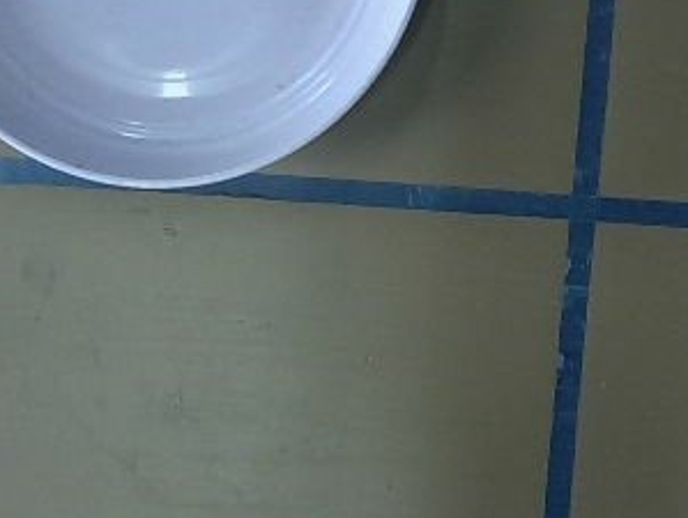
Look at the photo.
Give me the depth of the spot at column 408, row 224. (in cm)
41.0 centimeters
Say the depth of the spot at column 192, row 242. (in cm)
41.7 centimeters
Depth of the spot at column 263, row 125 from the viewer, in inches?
15.6 inches
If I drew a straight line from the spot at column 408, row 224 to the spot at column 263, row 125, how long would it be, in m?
0.068 meters
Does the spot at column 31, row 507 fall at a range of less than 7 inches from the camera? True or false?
False
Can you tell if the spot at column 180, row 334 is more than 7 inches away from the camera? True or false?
True
